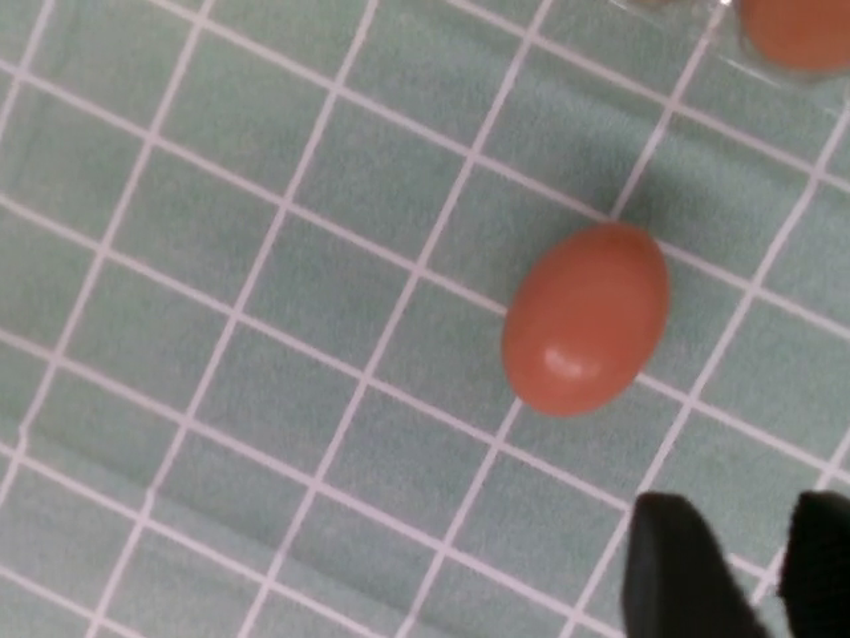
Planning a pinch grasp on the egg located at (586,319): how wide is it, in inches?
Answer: 1.6
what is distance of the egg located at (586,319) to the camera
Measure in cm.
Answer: 21.6
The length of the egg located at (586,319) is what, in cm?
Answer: 5.7
